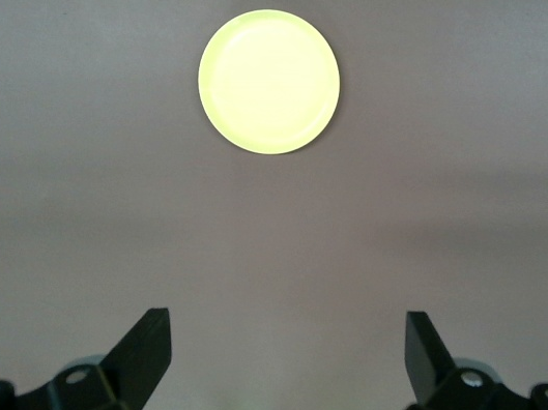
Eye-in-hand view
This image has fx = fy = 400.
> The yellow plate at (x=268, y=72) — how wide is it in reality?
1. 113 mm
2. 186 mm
2
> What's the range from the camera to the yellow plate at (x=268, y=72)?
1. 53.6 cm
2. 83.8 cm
1
